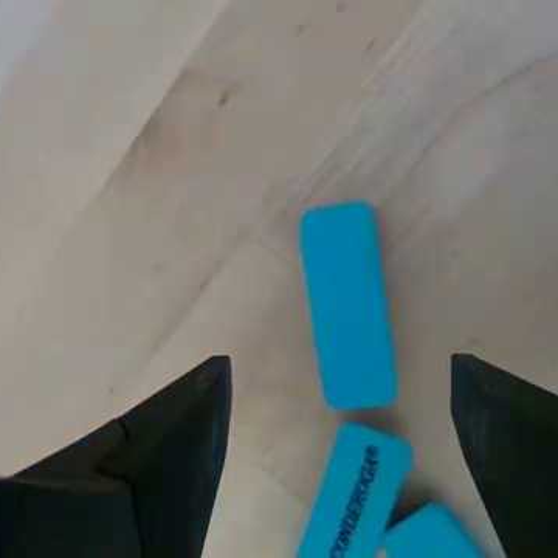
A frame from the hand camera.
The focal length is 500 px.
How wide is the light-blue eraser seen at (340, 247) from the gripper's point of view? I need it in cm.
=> about 2.1 centimeters
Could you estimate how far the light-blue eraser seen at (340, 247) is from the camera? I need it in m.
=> about 0.135 meters
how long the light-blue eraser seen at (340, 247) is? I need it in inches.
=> about 2.2 inches
